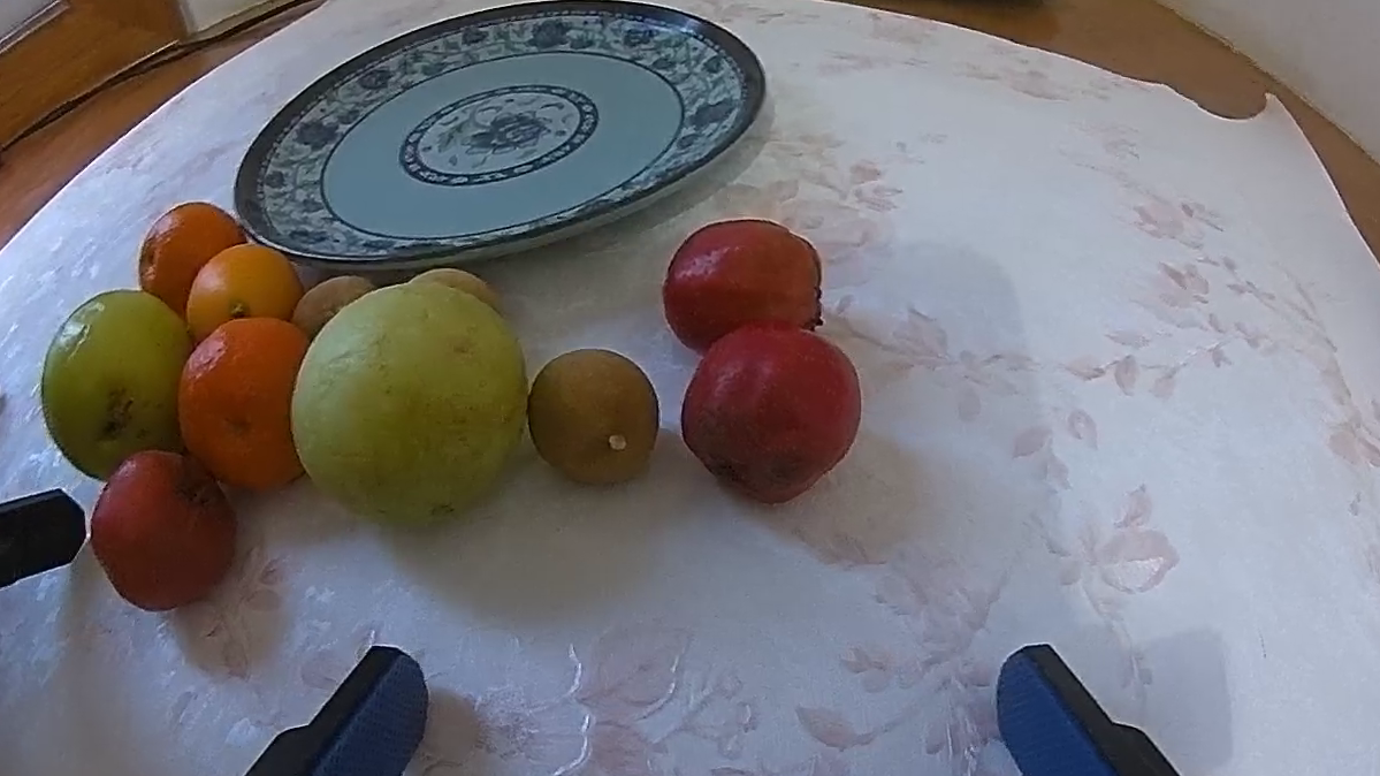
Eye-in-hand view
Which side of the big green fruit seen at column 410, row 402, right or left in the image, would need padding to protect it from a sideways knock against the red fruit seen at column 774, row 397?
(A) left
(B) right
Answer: (B)
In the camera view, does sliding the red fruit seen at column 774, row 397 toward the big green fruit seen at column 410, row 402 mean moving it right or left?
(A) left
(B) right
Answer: (A)
